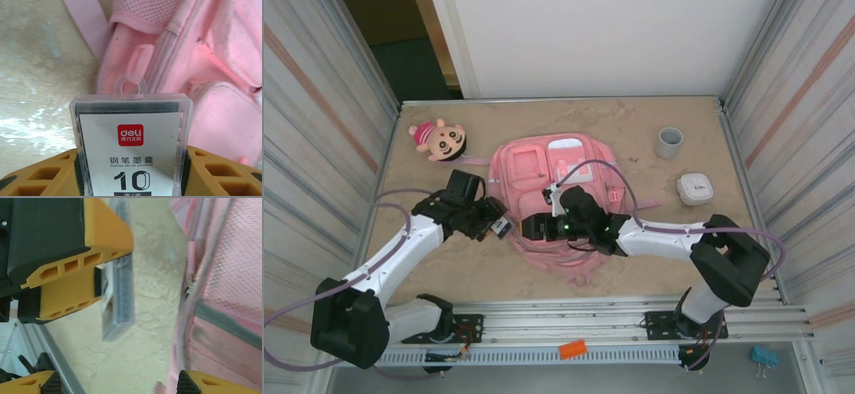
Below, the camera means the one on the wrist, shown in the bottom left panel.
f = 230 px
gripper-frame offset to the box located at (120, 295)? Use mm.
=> left: 1; up: 20; forward: 42
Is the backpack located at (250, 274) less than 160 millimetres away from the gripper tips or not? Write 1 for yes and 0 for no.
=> 1
